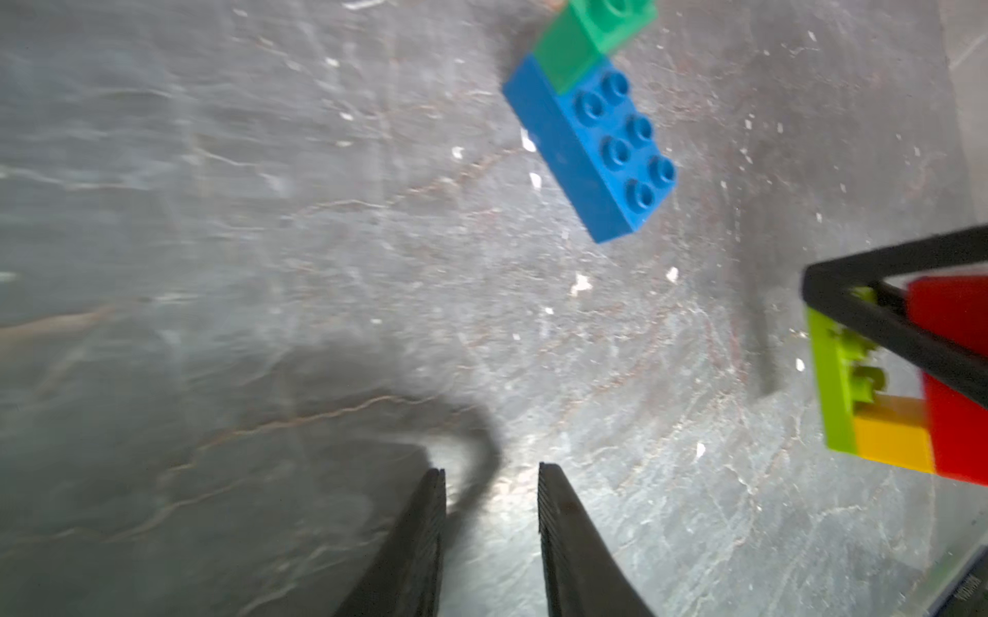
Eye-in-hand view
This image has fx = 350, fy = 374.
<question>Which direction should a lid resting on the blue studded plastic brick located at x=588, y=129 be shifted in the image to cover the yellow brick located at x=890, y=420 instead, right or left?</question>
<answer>right</answer>
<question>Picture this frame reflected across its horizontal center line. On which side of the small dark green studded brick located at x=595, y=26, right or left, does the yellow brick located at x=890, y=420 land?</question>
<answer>right</answer>
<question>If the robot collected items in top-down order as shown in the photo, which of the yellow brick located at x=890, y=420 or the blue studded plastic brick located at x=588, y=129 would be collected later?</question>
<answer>the yellow brick</answer>
